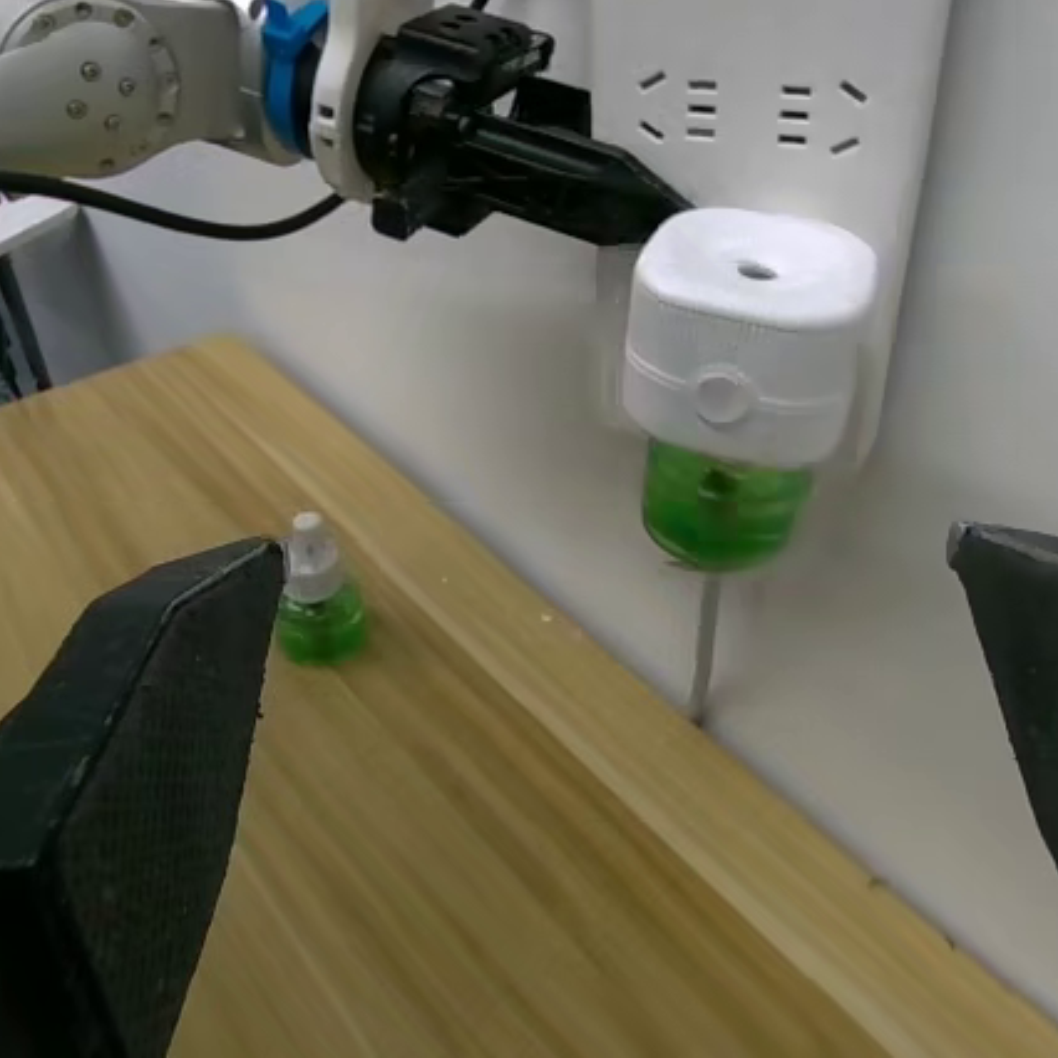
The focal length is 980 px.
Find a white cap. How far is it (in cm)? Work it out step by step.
Position in the image: (316, 572)
Opposite edges: (314, 602), (318, 515)
Span in pixels = sqrt((318 - 314)^2 + (602 - 515)^2) = 87 px
Real span ≈ 4.4 cm
Depth = focal length * real span / span in pixels = 980 * 4.4 / 87 = 49.6 cm
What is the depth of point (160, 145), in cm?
31.4
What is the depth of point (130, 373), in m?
0.731
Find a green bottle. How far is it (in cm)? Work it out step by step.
Position in the image: (723, 517)
Opposite edges: (645, 500), (794, 528)
Span in pixels = sqrt((794 - 645)^2 + (528 - 500)^2) = 152 px
Real span ≈ 4.6 cm
Depth = focal length * real span / span in pixels = 980 * 4.6 / 152 = 29.7 cm
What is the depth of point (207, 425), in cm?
67.8
